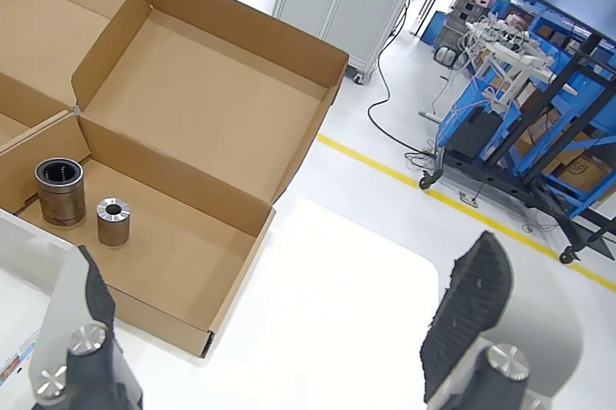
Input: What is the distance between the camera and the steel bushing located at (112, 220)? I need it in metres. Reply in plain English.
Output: Relative to the camera, the steel bushing located at (112, 220) sits at a depth of 0.414 m.
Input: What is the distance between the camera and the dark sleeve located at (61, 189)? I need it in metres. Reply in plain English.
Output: Relative to the camera, the dark sleeve located at (61, 189) sits at a depth of 0.400 m.
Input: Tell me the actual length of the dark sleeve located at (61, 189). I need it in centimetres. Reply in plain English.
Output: At its longest, the dark sleeve located at (61, 189) measures roughly 8.4 cm.
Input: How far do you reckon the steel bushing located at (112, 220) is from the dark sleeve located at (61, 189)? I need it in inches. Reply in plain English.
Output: Between the steel bushing located at (112, 220) and the dark sleeve located at (61, 189), the distance is 2.6 in.
